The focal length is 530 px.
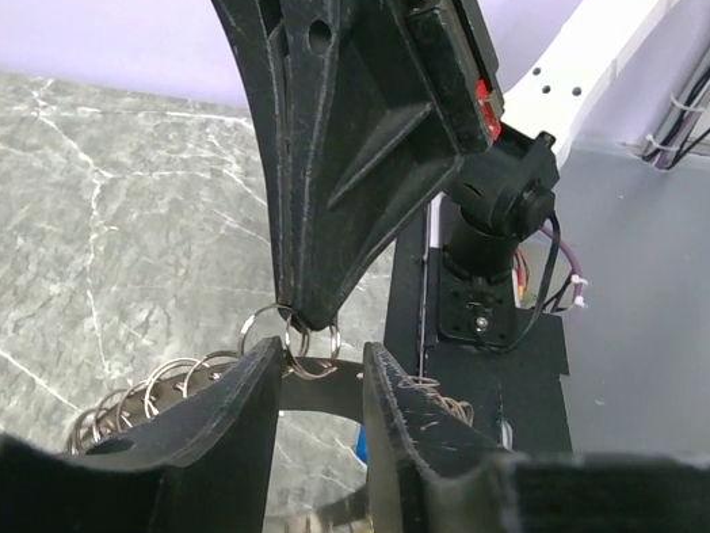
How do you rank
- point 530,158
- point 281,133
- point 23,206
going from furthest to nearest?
point 23,206 > point 530,158 > point 281,133

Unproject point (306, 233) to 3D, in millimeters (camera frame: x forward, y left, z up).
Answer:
(148, 13, 9)

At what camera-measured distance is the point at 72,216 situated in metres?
0.53

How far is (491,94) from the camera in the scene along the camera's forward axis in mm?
174

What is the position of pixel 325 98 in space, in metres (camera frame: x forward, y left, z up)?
(0.143, 0.008, 0.045)

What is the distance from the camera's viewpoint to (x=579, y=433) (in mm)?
408

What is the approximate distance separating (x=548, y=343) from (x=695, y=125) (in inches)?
15.91

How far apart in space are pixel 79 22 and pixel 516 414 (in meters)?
0.71

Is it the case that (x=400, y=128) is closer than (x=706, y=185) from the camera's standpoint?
Yes

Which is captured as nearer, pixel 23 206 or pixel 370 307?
pixel 370 307

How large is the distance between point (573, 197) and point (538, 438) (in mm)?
330

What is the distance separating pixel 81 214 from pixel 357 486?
38.1cm

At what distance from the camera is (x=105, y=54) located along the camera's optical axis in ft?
2.38

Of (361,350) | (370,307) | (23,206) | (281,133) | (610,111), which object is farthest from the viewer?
(610,111)

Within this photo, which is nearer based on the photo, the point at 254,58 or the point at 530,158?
the point at 254,58

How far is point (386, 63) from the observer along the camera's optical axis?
16.2 cm

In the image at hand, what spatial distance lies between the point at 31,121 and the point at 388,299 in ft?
1.60

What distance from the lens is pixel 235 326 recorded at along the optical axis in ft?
1.48

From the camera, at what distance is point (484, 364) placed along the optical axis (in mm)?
445

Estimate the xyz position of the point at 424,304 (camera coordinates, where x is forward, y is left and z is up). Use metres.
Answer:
(0.485, -0.063, -0.035)

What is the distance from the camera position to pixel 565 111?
1.317 ft

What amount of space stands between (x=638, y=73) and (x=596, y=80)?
0.33 meters

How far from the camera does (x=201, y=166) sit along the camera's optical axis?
0.60 m
